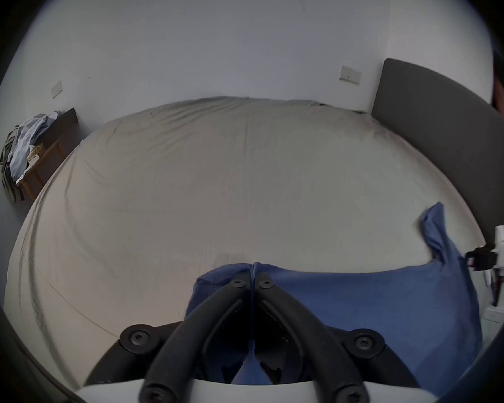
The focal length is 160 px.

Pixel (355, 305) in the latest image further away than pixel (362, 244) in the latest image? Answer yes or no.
No.
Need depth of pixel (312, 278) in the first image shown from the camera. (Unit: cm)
18.8 cm.
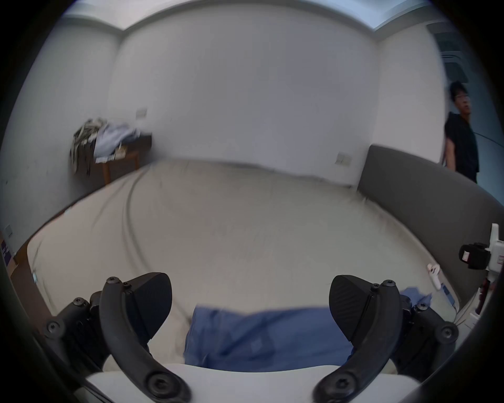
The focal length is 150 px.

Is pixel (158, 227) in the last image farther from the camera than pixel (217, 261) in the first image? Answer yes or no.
Yes.
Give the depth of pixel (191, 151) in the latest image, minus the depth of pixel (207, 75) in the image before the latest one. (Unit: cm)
62.6 cm.
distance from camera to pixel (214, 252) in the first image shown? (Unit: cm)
22.1 cm.
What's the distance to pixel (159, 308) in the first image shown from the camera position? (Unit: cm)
15.9 cm.
